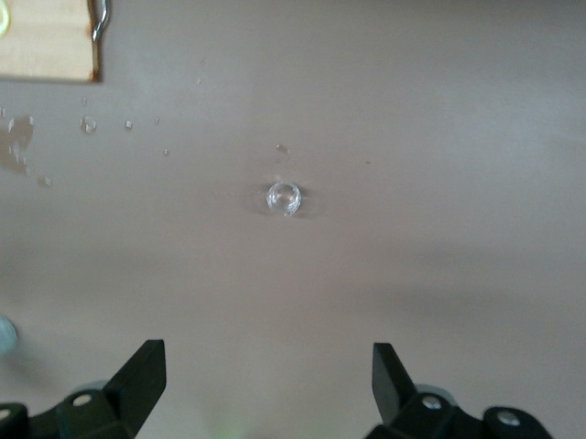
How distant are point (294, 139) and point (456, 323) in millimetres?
418

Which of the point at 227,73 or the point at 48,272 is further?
the point at 48,272

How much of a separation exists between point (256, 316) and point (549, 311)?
503mm

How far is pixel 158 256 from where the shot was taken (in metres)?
0.601

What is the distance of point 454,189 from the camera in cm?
56.4

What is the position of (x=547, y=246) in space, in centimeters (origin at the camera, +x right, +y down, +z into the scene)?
(41.5, 4.2, 57.8)

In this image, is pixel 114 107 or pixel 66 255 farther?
pixel 66 255

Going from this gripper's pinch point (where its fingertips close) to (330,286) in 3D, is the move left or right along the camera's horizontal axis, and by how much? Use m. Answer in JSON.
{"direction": "right", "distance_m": 0.071}

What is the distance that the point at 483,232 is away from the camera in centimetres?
57.7

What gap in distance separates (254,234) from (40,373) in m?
0.486

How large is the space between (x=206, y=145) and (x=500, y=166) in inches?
18.33

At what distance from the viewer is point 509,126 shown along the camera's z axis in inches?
21.36

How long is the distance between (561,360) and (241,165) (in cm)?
65.0

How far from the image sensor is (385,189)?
567mm

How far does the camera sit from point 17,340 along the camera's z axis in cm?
64.0

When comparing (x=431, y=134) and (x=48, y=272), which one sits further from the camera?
(x=48, y=272)

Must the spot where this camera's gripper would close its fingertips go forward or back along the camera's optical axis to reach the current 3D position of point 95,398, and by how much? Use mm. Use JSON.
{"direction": "back", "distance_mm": 59}

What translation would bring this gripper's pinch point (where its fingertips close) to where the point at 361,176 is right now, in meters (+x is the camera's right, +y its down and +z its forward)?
(0.116, -0.130, 0.401)

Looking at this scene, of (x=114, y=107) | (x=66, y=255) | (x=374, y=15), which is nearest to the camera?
(x=374, y=15)

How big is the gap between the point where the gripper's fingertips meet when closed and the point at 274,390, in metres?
0.543

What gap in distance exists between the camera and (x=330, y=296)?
606 millimetres

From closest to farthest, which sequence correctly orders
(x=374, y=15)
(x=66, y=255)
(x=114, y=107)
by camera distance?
(x=374, y=15)
(x=114, y=107)
(x=66, y=255)

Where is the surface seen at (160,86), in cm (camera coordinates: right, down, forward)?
(-20.8, -20.8, 54.5)

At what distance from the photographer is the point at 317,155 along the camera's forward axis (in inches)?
22.03

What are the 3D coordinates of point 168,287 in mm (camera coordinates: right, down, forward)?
(-220, 115, 611)

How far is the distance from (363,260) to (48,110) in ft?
1.835

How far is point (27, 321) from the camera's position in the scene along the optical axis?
2.073 ft
